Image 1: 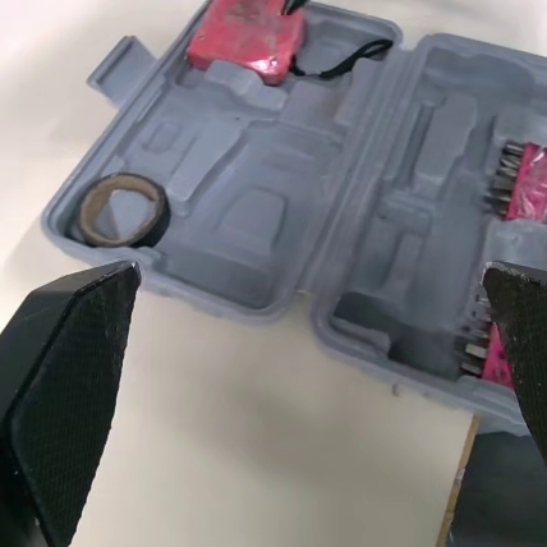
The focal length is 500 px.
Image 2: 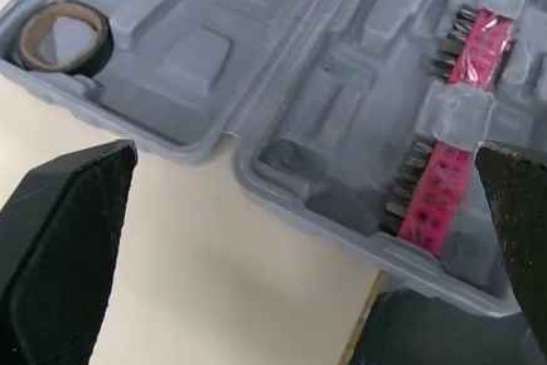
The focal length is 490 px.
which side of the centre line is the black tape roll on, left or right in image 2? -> left
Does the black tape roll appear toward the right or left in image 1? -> left
